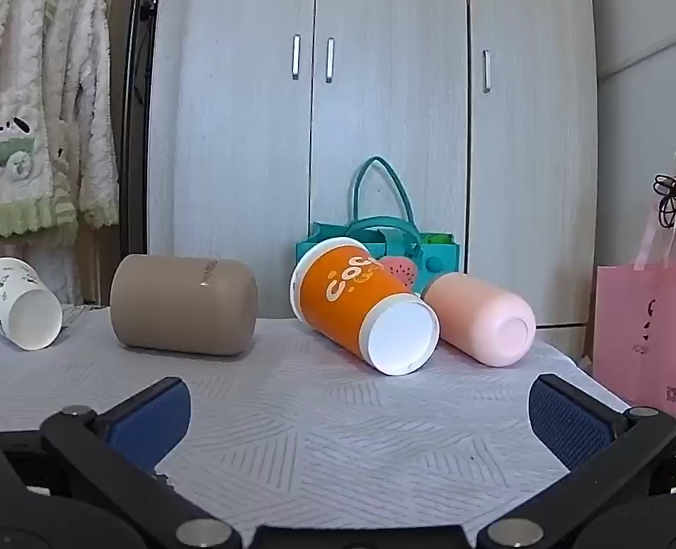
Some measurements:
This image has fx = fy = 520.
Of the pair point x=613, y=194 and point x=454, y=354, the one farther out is point x=613, y=194.
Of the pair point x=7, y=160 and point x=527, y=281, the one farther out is point x=527, y=281.
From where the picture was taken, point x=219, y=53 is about 1060 mm away.
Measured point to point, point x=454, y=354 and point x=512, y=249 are 831 mm apart.
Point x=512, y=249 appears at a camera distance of 1195 mm.
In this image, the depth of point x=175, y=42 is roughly 1043 mm.
